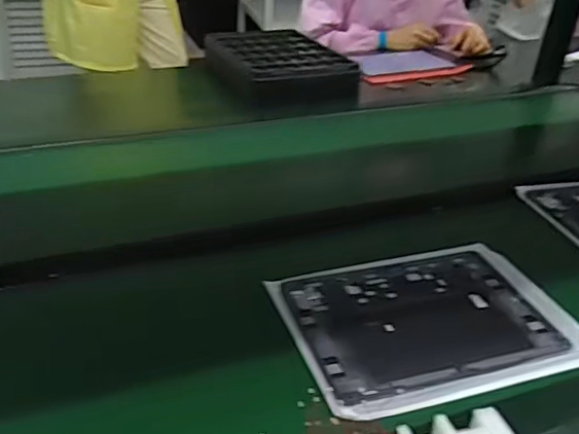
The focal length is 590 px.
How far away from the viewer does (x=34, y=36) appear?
2.315 m

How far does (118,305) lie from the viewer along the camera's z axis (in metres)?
0.764

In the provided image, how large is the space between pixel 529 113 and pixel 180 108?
1184 mm

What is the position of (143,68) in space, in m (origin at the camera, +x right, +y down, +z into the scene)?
(-0.482, -0.490, 1.916)

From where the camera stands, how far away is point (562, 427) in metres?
0.498

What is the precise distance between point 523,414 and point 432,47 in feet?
3.655

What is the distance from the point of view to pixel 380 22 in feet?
4.822

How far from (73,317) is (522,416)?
524mm

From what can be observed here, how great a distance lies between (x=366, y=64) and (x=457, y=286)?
932 mm

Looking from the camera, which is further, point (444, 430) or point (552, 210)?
point (552, 210)

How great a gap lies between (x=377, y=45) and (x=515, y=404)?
1.122 m

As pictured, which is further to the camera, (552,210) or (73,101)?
(73,101)

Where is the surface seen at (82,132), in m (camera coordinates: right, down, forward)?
(-0.716, -0.294, 1.999)

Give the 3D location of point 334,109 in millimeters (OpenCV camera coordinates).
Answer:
(89, -214, 1177)

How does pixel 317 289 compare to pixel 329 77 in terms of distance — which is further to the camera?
pixel 329 77

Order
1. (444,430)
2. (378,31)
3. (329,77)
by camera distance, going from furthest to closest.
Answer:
1. (378,31)
2. (329,77)
3. (444,430)

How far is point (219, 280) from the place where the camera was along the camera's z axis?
0.814 meters

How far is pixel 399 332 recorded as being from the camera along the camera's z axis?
1.974ft

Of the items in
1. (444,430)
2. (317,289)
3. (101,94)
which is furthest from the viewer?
(101,94)

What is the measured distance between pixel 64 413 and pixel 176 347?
160mm

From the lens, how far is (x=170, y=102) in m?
2.013

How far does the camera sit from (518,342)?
0.599m

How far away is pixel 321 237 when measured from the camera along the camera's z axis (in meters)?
0.858
